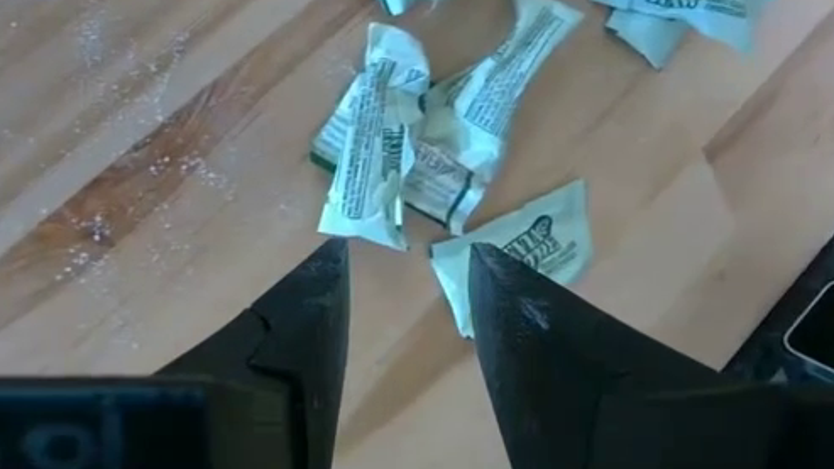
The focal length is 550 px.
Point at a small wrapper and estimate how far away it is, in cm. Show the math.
Location: (364, 205)
Endpoints: (362, 237), (407, 32)
Span in pixels = sqrt((407 - 362)**2 + (237 - 32)**2) = 210 px
Physical span ~ 5.5 cm
Distance from the camera = focal length * physical span / span in pixels = 550 * 5.5 / 210 = 14.4 cm
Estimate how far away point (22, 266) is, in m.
0.127
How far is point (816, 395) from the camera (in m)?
0.035
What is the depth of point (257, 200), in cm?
14.6
